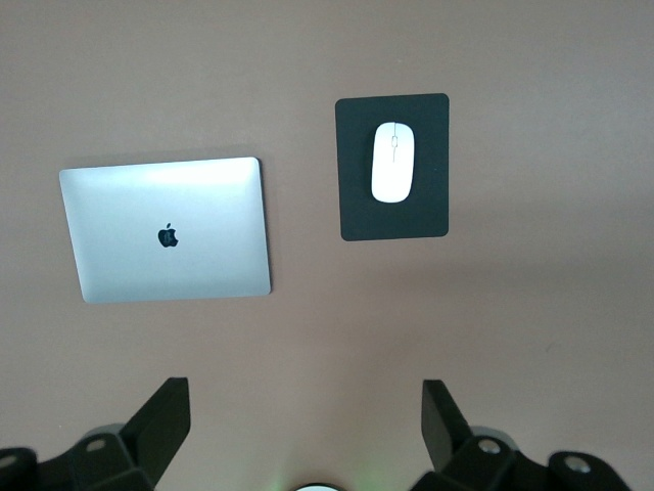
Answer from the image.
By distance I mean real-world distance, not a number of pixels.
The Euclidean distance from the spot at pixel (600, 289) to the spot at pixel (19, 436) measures 101 centimeters.
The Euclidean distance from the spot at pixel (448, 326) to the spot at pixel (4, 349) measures 74 centimeters.
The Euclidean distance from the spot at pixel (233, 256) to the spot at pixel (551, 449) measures 64 centimeters.
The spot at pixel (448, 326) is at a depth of 64 centimeters.
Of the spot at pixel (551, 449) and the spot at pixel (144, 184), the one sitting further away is the spot at pixel (551, 449).
